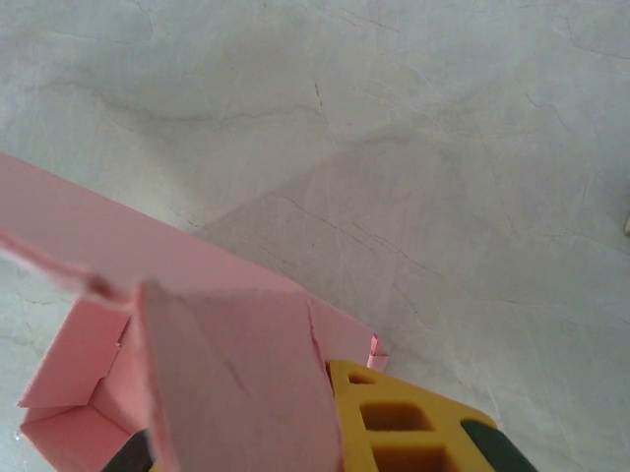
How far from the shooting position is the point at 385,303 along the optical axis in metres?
0.196

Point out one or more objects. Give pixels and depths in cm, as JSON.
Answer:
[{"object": "box", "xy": [74, 413], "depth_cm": 19.9}]

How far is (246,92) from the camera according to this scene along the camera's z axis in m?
0.261

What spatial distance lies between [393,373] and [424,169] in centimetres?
10.7

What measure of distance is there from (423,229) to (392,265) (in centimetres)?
2.5

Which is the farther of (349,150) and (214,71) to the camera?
(214,71)

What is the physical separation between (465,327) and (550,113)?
0.120m

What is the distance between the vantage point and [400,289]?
19.6cm

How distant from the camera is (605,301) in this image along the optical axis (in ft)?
0.552

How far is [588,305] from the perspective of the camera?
170mm

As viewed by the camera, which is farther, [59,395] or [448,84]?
[448,84]

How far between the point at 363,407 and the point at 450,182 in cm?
16.1

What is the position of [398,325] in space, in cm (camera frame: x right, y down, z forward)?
(4.3, 4.4, 19.1)

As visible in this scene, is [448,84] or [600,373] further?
[448,84]

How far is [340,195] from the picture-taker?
220 mm

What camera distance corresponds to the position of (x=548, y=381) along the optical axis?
16.6 cm

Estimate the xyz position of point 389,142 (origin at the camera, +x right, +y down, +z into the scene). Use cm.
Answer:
(4.5, -5.4, 22.0)

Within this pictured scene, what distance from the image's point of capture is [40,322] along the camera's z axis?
0.844ft
